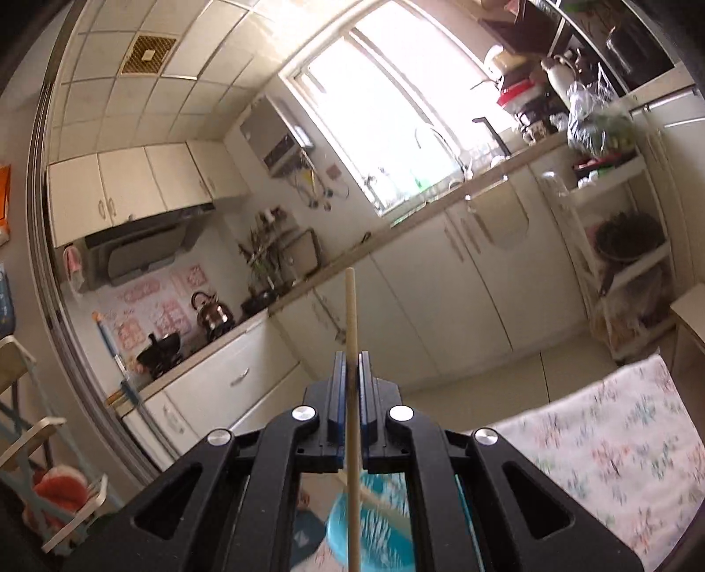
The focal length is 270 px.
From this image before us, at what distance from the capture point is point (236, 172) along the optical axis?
1.941 m

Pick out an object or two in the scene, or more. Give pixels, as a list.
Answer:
- shelf rack (617, 247)
- basket (375, 528)

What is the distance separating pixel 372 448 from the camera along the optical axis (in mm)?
68

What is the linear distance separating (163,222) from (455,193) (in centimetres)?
155.1

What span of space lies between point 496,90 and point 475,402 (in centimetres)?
158.6

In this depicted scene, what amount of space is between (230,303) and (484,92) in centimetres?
230.2

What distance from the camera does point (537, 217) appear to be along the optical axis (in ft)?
2.671

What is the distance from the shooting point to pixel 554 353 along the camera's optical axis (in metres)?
0.917

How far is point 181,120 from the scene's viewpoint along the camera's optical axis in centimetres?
135.6

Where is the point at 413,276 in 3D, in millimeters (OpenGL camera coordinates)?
(263, 82, -1149)

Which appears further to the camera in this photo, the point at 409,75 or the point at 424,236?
the point at 409,75

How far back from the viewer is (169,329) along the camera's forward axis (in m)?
1.533

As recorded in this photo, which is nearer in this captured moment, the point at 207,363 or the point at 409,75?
the point at 207,363

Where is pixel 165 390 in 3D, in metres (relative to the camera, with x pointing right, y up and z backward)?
(-0.838, -0.424, -0.942)

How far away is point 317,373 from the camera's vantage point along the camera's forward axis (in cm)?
166.6

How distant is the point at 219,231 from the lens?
84.72 inches

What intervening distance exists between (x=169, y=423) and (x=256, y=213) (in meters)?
1.696

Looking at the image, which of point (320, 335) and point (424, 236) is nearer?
point (424, 236)
